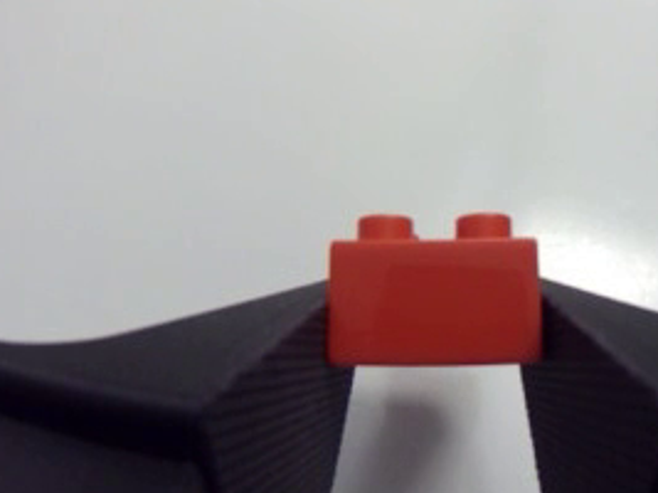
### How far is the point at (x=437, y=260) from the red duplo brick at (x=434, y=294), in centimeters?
0.6 centimeters.

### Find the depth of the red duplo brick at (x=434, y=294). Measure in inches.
3.4 inches.

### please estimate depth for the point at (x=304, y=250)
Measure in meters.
0.189 meters.

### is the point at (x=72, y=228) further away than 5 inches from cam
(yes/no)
Yes.

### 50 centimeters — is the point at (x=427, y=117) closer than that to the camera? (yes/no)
Yes.

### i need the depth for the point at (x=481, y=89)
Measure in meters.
0.228 meters.

